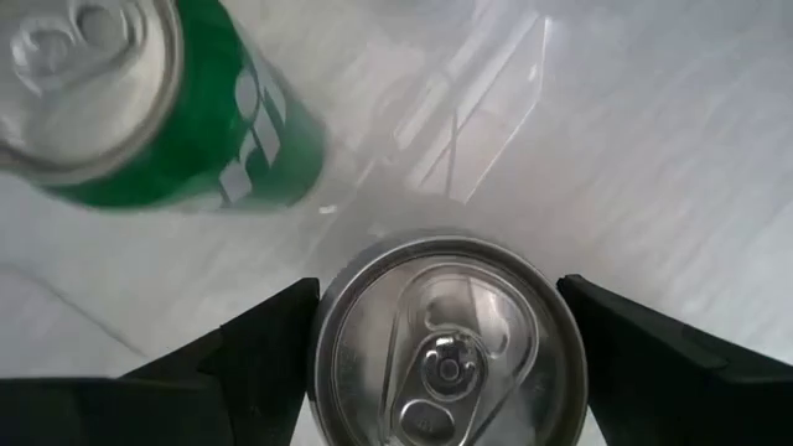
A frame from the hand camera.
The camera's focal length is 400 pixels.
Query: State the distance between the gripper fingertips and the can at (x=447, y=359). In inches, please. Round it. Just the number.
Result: 1
